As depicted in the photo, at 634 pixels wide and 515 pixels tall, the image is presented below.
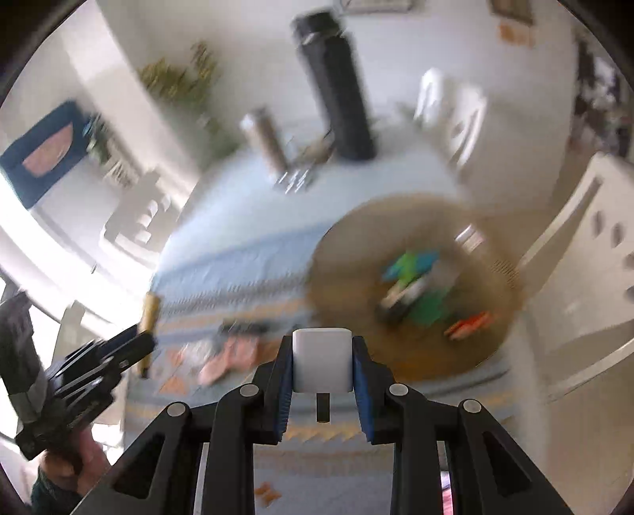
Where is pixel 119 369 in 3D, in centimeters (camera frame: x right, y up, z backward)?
(-15.1, -6.6, -12.8)

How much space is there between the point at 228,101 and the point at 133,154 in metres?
0.437

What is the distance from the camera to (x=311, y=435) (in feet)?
0.855

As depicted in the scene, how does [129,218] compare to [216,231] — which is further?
[129,218]

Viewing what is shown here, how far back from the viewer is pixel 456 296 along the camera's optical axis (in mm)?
299

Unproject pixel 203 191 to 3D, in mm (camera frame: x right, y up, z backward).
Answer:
(-392, 303, -717)

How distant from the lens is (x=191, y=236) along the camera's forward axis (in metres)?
0.579

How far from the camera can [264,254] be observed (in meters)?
0.448

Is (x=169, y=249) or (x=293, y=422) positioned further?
(x=169, y=249)

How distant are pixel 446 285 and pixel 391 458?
0.741 feet

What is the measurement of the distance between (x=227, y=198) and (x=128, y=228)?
15.04 inches

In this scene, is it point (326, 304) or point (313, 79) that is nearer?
point (326, 304)

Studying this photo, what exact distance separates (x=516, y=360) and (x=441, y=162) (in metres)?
0.452

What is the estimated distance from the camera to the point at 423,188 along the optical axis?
0.438 m

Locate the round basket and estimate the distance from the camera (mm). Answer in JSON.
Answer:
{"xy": [356, 246], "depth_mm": 350}

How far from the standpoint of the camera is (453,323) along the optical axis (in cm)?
28.1

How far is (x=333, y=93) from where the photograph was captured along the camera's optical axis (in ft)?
1.258

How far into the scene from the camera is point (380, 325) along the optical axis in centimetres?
31.3
